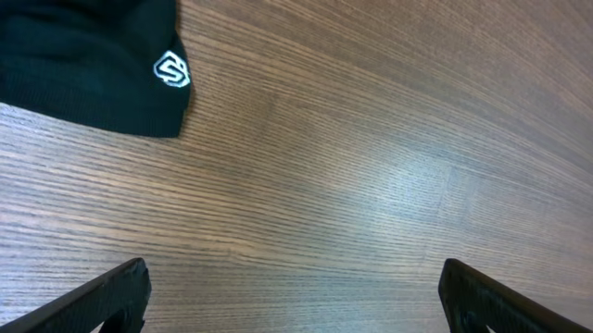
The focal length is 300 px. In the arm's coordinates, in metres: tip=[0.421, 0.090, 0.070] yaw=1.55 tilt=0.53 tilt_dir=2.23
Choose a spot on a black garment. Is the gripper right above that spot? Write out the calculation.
Black garment: pixel (95, 69)
Where the gripper would land: (233, 208)
Offset right in the image ~ -0.060 m
Offset up in the image ~ 0.070 m
Image right, in the arm's axes = (cos(yaw), sin(yaw)) = (cos(1.55), sin(1.55)) = (0.021, 1.000)
Image up, in the arm's axes = (-sin(yaw), cos(yaw)) = (-1.000, 0.021)
Move = offset right * image right + offset up * image up = -0.060 * (0.021, 1.000) + 0.070 * (-1.000, 0.021) = (-0.071, -0.059) m
Goal = tip + move = (0.421, 0.090) + (-0.071, -0.059) = (0.350, 0.031) m
Distance to move = sqrt((-0.071)**2 + (-0.059)**2) = 0.092 m
Lined up (within 0.02 m)? 0.092 >= 0.02, so no
